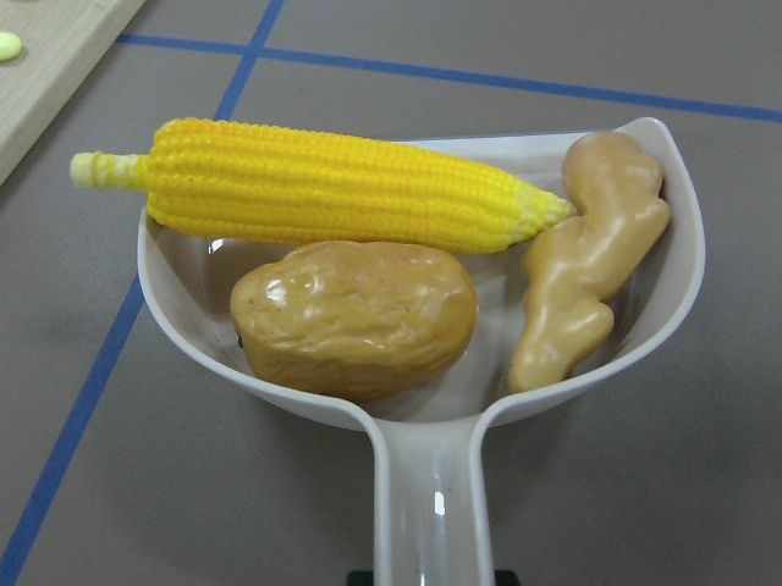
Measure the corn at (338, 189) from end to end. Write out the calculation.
Actual size: about 19.6 cm
Endpoints: (71, 166), (573, 210)
Size in the image = sqrt((573 - 71)^2 + (210 - 166)^2) = 504 px
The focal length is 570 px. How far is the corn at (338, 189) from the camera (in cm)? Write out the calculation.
Depth = focal length * actual size / size in the image = 570 * 19.6 / 504 = 22.2 cm
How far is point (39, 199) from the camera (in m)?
0.319
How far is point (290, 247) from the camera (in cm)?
24.8
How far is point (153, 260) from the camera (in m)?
0.213
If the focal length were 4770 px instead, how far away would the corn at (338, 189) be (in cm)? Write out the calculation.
Depth = focal length * actual size / size in the image = 4770 * 19.6 / 504 = 185.5 cm
